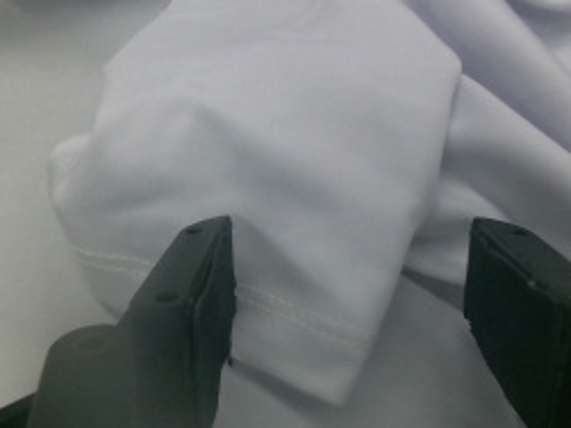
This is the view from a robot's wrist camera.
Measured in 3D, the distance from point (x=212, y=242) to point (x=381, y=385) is 5.3 cm.
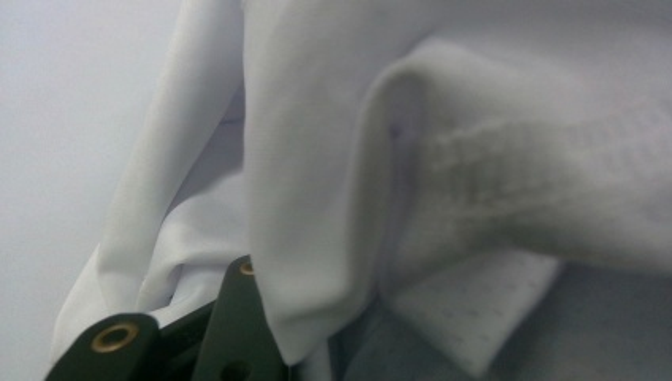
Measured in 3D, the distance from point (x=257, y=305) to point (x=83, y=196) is 10.8 cm.
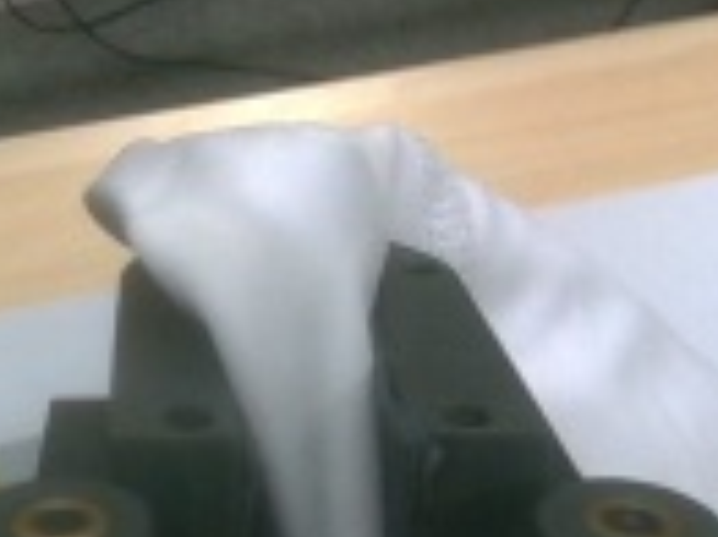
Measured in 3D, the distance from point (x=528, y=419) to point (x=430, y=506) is 0.9 cm.
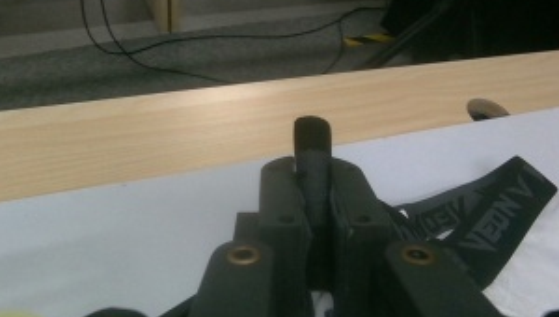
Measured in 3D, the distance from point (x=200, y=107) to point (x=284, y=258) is 27.7 cm.
